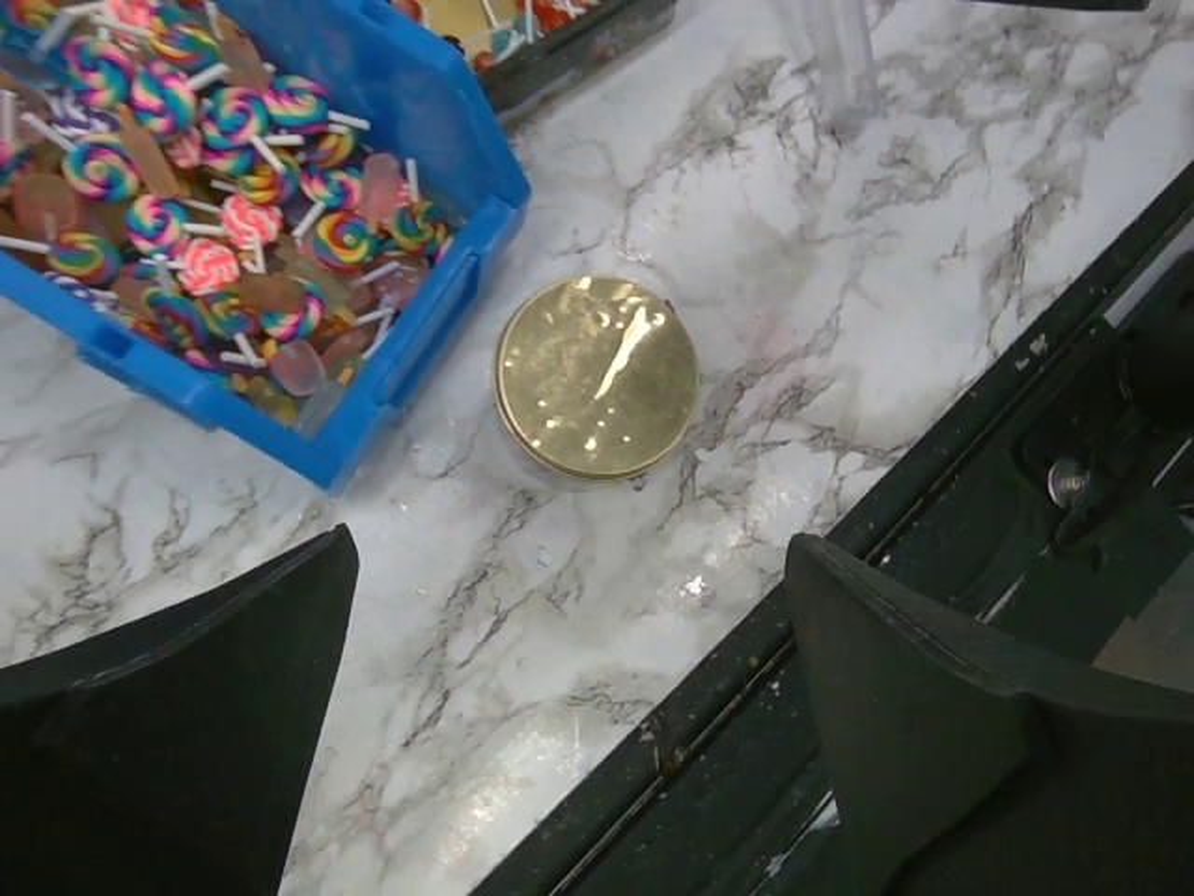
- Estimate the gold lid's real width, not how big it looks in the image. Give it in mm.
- about 82mm
